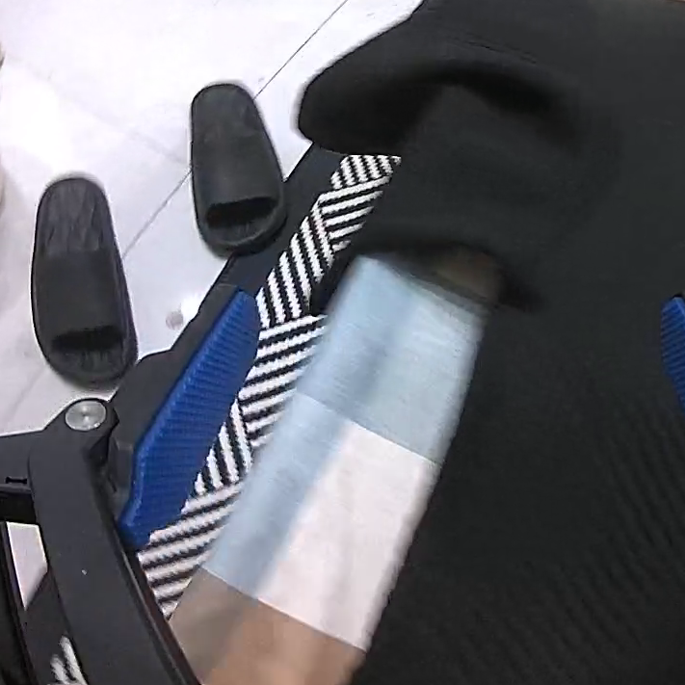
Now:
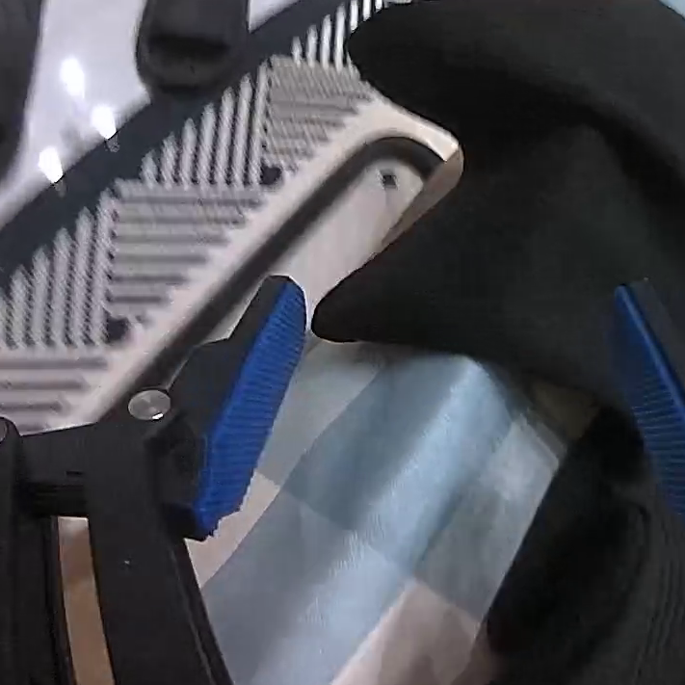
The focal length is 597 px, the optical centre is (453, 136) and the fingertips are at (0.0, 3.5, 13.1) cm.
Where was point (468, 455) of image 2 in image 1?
[376, 327]
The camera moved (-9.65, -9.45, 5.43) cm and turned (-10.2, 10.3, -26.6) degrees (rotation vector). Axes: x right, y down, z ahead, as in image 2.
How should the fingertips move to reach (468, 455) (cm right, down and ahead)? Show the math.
Match in image 1: (376, 327)
Lens distortion: too large to triangulate
Estimated depth ≈ 17.4 cm
Right of the camera ≈ 0.5 cm
Down from the camera ≈ 10.4 cm
From the fingertips = (right, down, depth) - fingertips = (0.5, 10.4, 17.4) - (0.0, 3.5, 13.1) = (0.5, 6.9, 4.3) cm
If I closed now, would that point be between the fingertips? no
